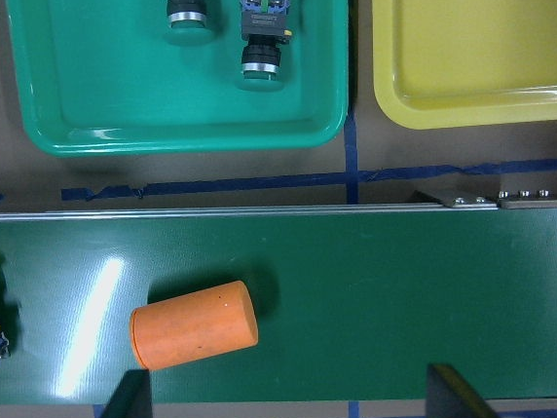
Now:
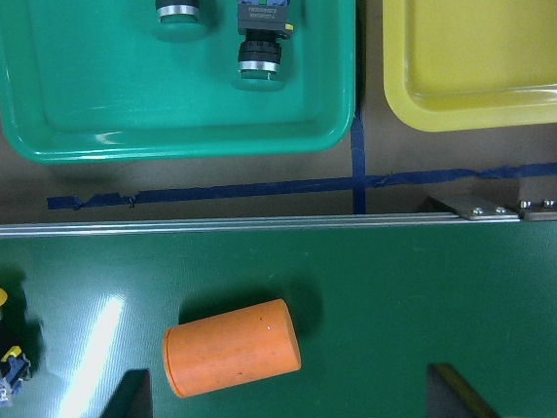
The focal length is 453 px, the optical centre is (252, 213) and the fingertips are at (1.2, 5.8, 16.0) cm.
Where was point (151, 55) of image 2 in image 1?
[161, 57]
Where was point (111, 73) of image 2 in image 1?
[124, 74]
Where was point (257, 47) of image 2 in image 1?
[258, 50]
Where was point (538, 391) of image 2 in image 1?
[514, 371]
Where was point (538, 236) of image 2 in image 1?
[511, 222]
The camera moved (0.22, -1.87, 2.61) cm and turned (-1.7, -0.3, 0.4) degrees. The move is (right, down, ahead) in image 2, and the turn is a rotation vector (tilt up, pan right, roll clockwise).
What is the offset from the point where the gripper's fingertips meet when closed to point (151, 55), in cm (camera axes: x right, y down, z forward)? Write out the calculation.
Same point in image 1: (161, 57)
Lens distortion: small
Without the rotation = (161, 57) rotated by (1.7, 0.3, -0.4) degrees = (161, 43)
Disparity in y = 43 - 55 = -12 px
Pixels from centre = 43 - 213 = -170 px
Depth = (focal length × move down - pixels from centre × move ahead) / disparity = (453 × (-1.87) - (-170) × 2.61) / (-12) = (-847.11 - (-443.7)) / (-12) = -403.41 / (-12) = 33.6 cm
Right of the camera = (x - centre x) × depth / focal length = (151 - 252) × 33.6 / 453 = -7.5 cm
Down from the camera = (y - centre y) × depth / focal length = (55 - 213) × 33.6 / 453 = -11.7 cm
Offset = (right, down, depth) - fingertips = (-7.5, -11.7, 33.6) - (1.2, 5.8, 16.0) = (-8.7, -17.5, 17.6) cm
Would closing now pinch that exact spot? no
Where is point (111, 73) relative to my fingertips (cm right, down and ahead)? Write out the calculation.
Same point in image 1: (124, 74)
Lens distortion: small
Without the rotation = (124, 74) rotated by (1.7, 0.3, -0.4) degrees = (124, 60)
Disparity in x = 124 - 111 = 13 px
Pixels from centre = 124 - 252 = -128 px
Depth = (focal length × move right - pixels from centre × move ahead) / disparity = (453 × 0.22 - (-128) × 2.61) / 13 = (99.66 - (-334.08)) / 13 = 433.74 / 13 = 33.4 cm
Right of the camera = (x - centre x) × depth / focal length = (111 - 252) × 33.4 / 453 = -10.4 cm
Down from the camera = (y - centre y) × depth / focal length = (73 - 213) × 33.4 / 453 = -10.3 cm
Offset = (right, down, depth) - fingertips = (-10.4, -10.3, 33.4) - (1.2, 5.8, 16.0) = (-11.6, -16.1, 17.4) cm
Would closing now pinch that exact spot? no
